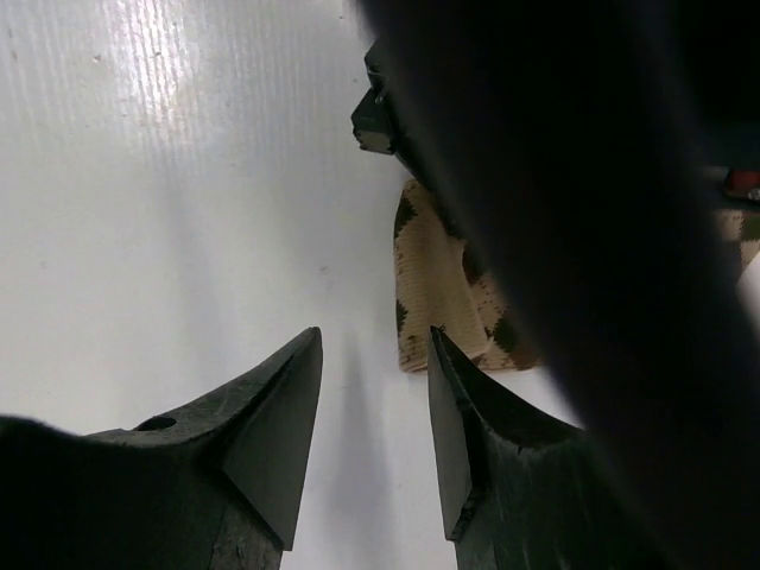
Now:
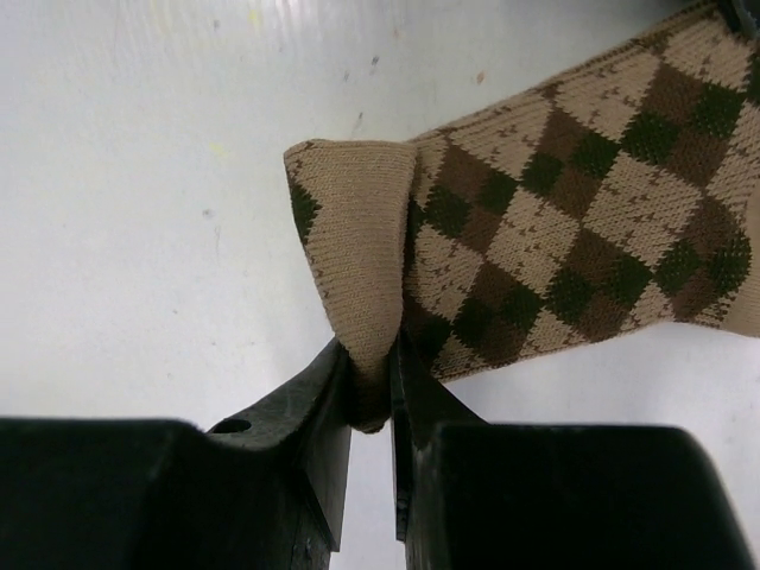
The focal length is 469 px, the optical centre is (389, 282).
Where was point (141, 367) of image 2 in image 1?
hidden
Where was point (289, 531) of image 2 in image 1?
on the gripper
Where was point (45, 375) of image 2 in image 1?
hidden
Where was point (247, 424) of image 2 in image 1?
on the gripper
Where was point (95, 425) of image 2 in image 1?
on the gripper
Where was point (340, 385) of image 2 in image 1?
on the gripper
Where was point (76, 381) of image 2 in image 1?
hidden
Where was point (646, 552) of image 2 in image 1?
on the gripper
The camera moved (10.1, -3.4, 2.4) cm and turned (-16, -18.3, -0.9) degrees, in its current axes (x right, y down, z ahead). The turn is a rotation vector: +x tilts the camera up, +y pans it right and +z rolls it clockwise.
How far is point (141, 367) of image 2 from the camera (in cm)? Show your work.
Match in image 1: hidden, so can't triangulate
Depth by eye ≈ 19.8 cm
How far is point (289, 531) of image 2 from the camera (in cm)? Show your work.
Match in image 1: it moves with the camera, so can't triangulate
Depth by eye ≈ 6.5 cm
